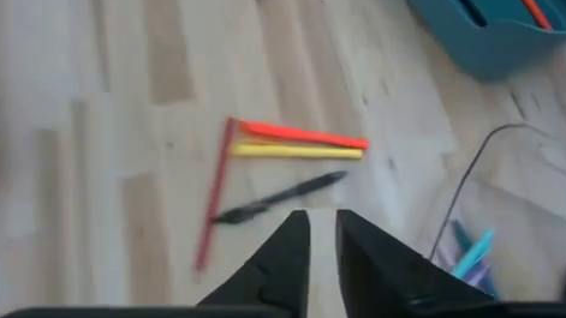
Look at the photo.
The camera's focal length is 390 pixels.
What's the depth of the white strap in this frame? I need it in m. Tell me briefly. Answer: I don't see the white strap anywhere in the frame.
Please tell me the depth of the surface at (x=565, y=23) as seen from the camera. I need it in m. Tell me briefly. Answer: The surface at (x=565, y=23) sits 0.44 m from the camera.
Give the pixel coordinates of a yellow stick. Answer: (x=295, y=151)
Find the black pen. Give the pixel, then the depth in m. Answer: (x=276, y=196), 0.39 m
